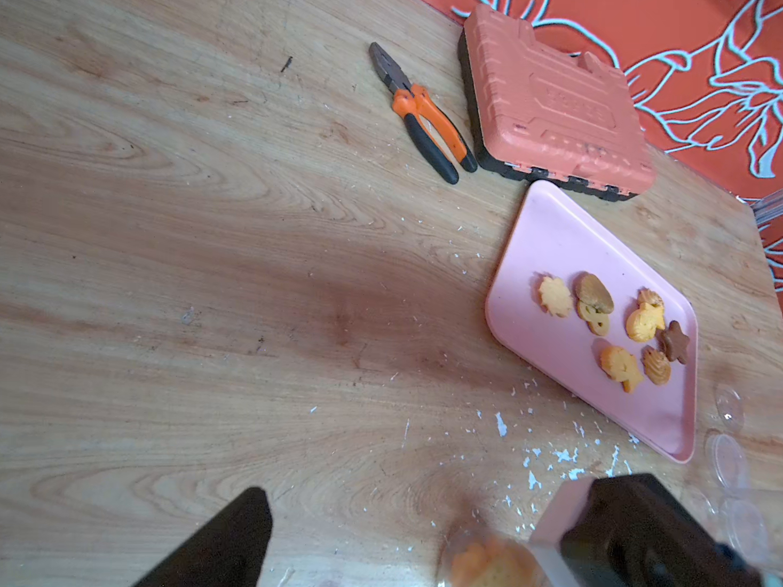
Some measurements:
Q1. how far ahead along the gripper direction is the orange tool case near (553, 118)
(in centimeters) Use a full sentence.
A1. Along the gripper's pointing direction, the orange tool case near (553, 118) lies ahead of the fingertips by 39.6 centimeters.

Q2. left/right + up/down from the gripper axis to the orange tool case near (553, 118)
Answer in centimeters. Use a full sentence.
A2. In the gripper frame, pointing the fingers straight at the orange tool case near (553, 118) calls for a shift of 13.0 centimeters to the right and 7.9 centimeters up.

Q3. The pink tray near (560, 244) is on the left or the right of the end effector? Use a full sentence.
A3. Horizontally, the pink tray near (560, 244) is offset from the gripper to the right.

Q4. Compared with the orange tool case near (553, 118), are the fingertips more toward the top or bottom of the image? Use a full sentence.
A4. The fingertips are closer to the bottom edge than the orange tool case near (553, 118).

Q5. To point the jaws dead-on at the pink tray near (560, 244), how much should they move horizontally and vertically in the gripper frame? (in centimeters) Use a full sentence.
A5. To line the gripper up with the pink tray near (560, 244) in its own frame, it should move 14.7 centimeters to the right and 5.1 centimeters down.

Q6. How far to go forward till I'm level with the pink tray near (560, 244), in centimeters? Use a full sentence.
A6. The along-axis distance from the fingertips to the pink tray near (560, 244) works out to 35.9 centimeters.

